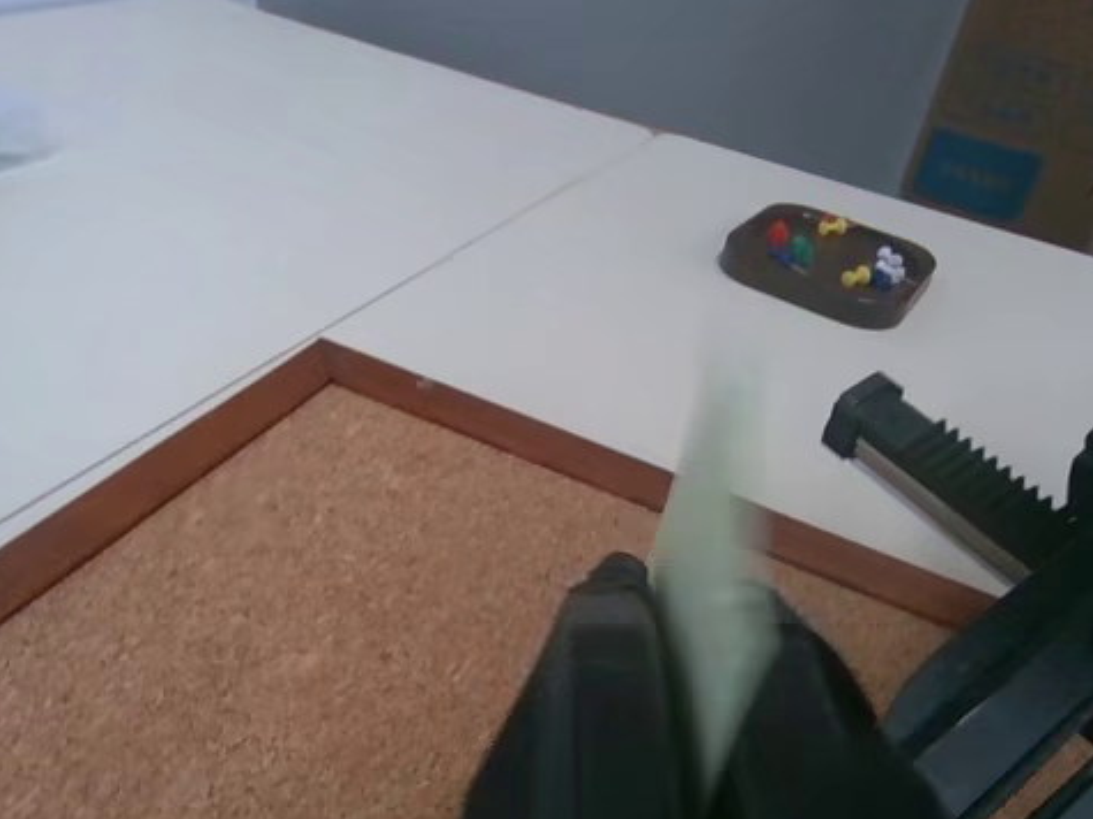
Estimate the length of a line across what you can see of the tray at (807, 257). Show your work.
Actual size ~ 8.4 cm
Opposite edges: (732, 231), (919, 297)
Apparent size = sqrt((919 - 732)**2 + (297 - 231)**2) = 198 px
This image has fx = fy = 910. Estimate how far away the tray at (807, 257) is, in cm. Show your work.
Depth = focal length * actual size / apparent size = 910 * 8.4 / 198 = 38.6 cm
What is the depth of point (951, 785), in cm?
9.5
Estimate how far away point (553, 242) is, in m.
0.394
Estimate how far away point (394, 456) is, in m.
0.258
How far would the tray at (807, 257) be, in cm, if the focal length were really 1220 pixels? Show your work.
Depth = focal length * actual size / apparent size = 1220 * 8.4 / 198 = 51.8 cm
